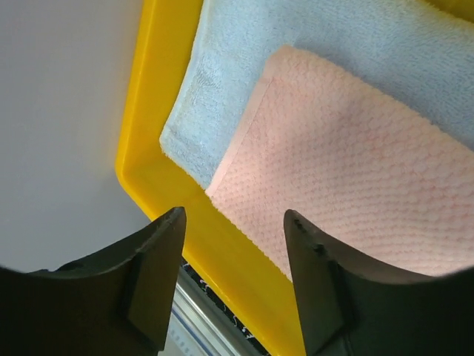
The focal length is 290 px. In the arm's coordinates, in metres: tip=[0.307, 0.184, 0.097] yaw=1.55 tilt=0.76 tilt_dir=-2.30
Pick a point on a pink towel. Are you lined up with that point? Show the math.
Pink towel: at (324, 147)
Where the gripper would land if lowered vertically: (284, 183)
Gap right in the image: about 0.023 m
Gap up in the image: about 0.028 m
Image right, in the arm's axes = (cos(yaw), sin(yaw)) = (cos(1.55), sin(1.55)) = (0.021, 1.000)
Image up, in the arm's axes = (-sin(yaw), cos(yaw)) = (-1.000, 0.021)
Move = gap right * image right + gap up * image up = 0.023 * (0.021, 1.000) + 0.028 * (-1.000, 0.021) = (-0.028, 0.024) m
Target = tip + move = (0.307, 0.184) + (-0.028, 0.024) = (0.279, 0.208) m
Distance to move = sqrt((-0.028)^2 + 0.024^2) = 0.037 m
Lined up (within 0.02 m)? 0.037 >= 0.02, so no
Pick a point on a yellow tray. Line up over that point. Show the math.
Yellow tray: at (254, 288)
Where the gripper would land if lowered vertically: (284, 183)
Gap right in the image: about -0.015 m
Gap up in the image: about -0.092 m
Image right, in the arm's axes = (cos(yaw), sin(yaw)) = (cos(1.55), sin(1.55)) = (0.021, 1.000)
Image up, in the arm's axes = (-sin(yaw), cos(yaw)) = (-1.000, 0.021)
Move = gap right * image right + gap up * image up = -0.015 * (0.021, 1.000) + (-0.092) * (-1.000, 0.021) = (0.092, -0.017) m
Target = tip + move = (0.307, 0.184) + (0.092, -0.017) = (0.399, 0.167) m
Distance to move = sqrt(0.092^2 + (-0.017)^2) = 0.094 m
Lined up to begin with (within 0.02 m)? 0.094 >= 0.02, so no
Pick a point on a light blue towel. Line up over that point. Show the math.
Light blue towel: at (410, 50)
Where the gripper would land if lowered vertically: (284, 183)
Gap right in the image: about 0.057 m
Gap up in the image: about 0.080 m
Image right, in the arm's axes = (cos(yaw), sin(yaw)) = (cos(1.55), sin(1.55)) = (0.021, 1.000)
Image up, in the arm's axes = (-sin(yaw), cos(yaw)) = (-1.000, 0.021)
Move = gap right * image right + gap up * image up = 0.057 * (0.021, 1.000) + 0.080 * (-1.000, 0.021) = (-0.079, 0.059) m
Target = tip + move = (0.307, 0.184) + (-0.079, 0.059) = (0.228, 0.243) m
Distance to move = sqrt((-0.079)^2 + 0.059^2) = 0.099 m
Lined up to begin with (within 0.02 m)? 0.099 >= 0.02, so no
